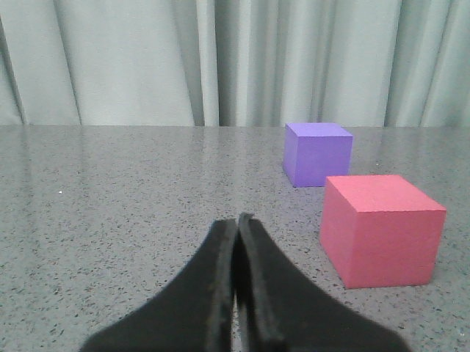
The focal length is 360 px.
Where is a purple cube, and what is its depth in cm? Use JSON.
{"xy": [317, 148], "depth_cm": 39.0}
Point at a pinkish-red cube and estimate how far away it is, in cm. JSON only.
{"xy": [380, 230], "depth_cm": 23.3}
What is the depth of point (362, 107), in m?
0.663
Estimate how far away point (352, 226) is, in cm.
23.6
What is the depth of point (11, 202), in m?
0.356
